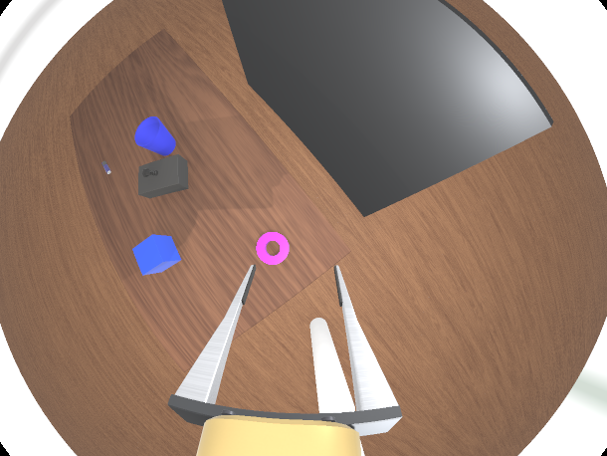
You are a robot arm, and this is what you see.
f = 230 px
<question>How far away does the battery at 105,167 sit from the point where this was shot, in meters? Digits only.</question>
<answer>0.487</answer>
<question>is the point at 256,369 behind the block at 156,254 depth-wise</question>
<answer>yes</answer>
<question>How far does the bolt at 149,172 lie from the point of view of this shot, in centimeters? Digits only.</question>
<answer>43.3</answer>
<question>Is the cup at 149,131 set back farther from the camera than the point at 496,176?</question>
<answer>no</answer>
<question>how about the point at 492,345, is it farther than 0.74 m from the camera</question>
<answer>yes</answer>
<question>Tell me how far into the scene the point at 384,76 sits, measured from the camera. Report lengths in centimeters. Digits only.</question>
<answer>38.8</answer>
